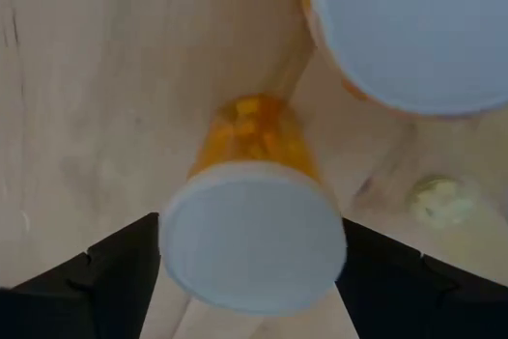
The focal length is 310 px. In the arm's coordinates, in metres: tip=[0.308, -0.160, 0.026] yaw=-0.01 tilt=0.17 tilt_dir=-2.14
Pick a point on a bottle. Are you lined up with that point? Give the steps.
Bottle: at (248, 227)
Where the gripper would land: (248, 232)
Gap right in the picture: about 0.000 m
Gap up in the picture: about 0.021 m
Picture right, in the arm's axes = (cos(yaw), sin(yaw)) = (cos(-0.01), sin(-0.01)) = (1.000, -0.010)
Picture up, in the arm's axes = (-sin(yaw), cos(yaw)) = (0.010, 1.000)
Move = gap right * picture right + gap up * picture up = 0.000 * (1.000, -0.010) + 0.021 * (0.010, 1.000) = (0.000, 0.021) m
New position = tip + move = (0.308, -0.160) + (0.000, 0.021) = (0.308, -0.139) m
Distance to move = sqrt(0.000^2 + 0.021^2) = 0.021 m
Lined up (within 0.02 m)? 0.021 >= 0.02, so no
